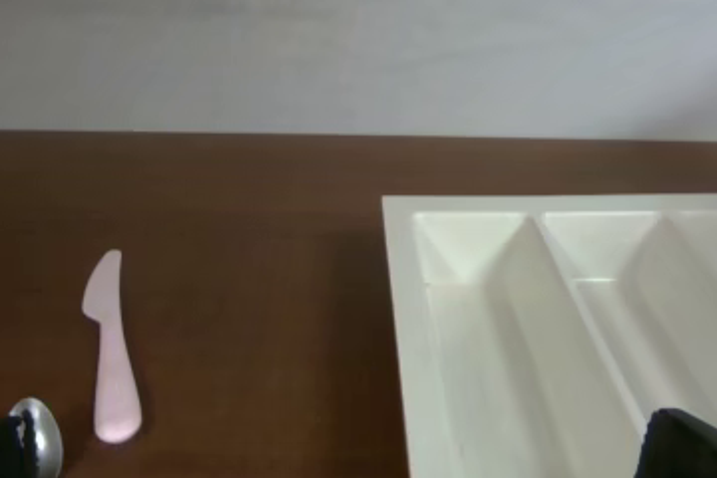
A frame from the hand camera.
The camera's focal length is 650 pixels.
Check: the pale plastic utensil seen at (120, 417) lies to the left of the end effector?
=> Yes
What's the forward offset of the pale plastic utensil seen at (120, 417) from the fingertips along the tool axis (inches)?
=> 6.5 inches
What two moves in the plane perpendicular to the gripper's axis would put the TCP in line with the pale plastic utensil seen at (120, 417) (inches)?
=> Left by 4.1 inches, down by 5.8 inches
